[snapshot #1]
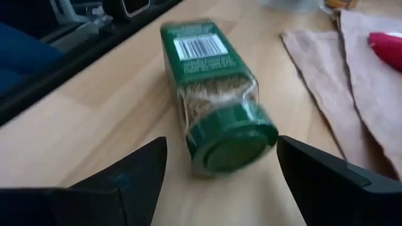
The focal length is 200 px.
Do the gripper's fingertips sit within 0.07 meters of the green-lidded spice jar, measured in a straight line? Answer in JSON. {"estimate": true}
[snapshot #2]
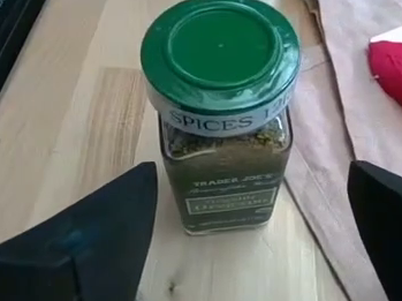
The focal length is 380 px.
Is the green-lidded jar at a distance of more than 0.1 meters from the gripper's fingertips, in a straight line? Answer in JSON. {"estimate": false}
